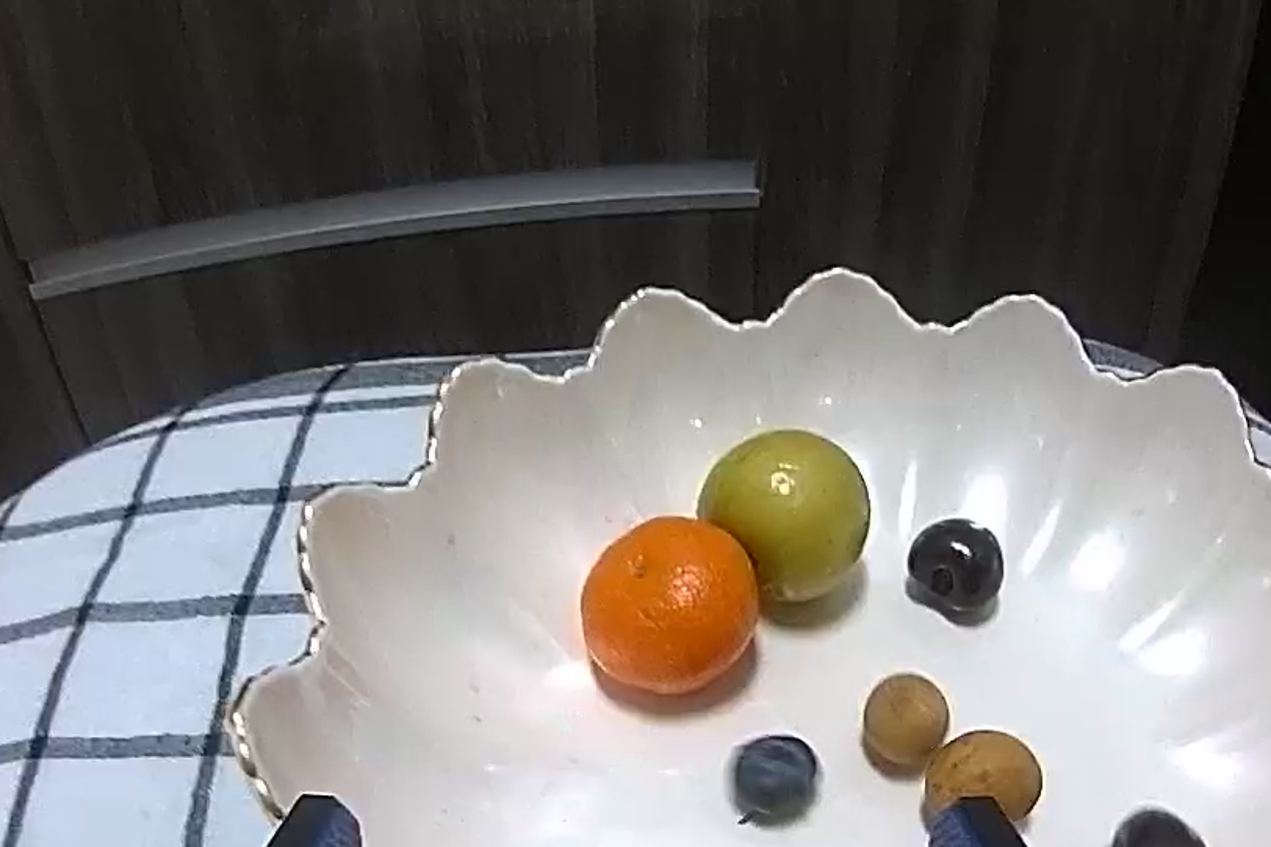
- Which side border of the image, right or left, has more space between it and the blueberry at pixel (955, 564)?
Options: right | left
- left
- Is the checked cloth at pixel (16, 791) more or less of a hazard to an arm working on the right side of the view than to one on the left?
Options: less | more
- less
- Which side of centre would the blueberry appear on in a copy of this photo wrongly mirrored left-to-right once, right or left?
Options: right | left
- left
